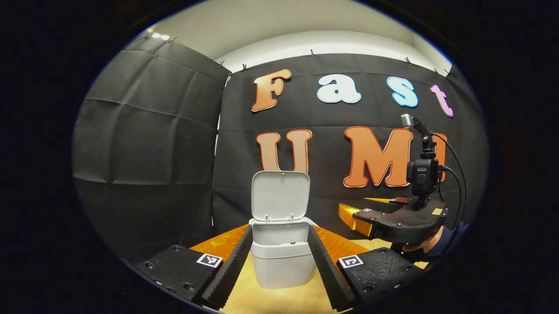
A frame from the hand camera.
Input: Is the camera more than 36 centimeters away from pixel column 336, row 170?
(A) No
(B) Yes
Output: B
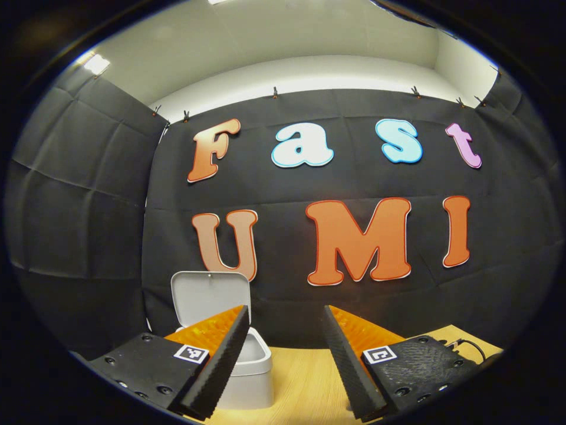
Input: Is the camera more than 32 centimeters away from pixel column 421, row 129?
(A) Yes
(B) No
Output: A
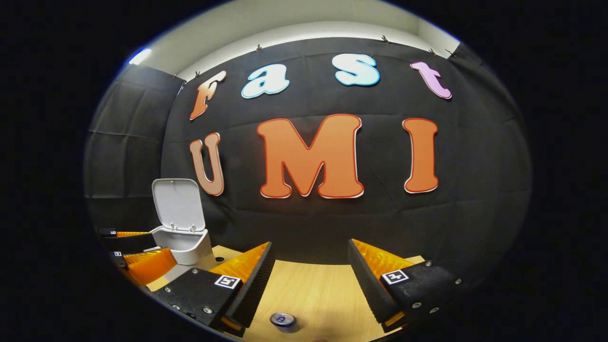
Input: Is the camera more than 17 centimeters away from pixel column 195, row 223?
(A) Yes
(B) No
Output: A
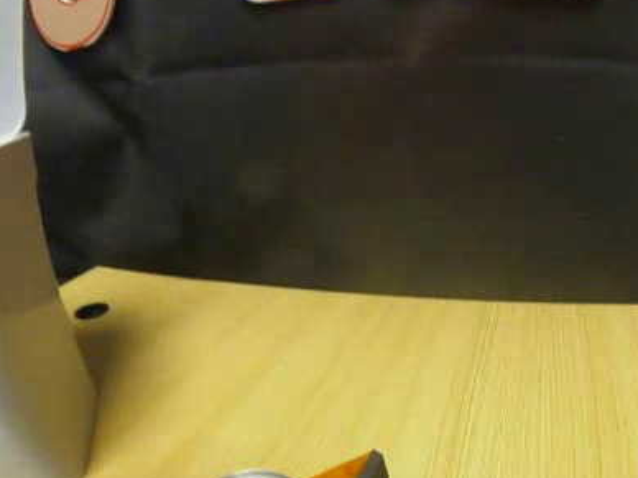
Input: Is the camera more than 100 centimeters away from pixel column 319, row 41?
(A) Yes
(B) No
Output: B
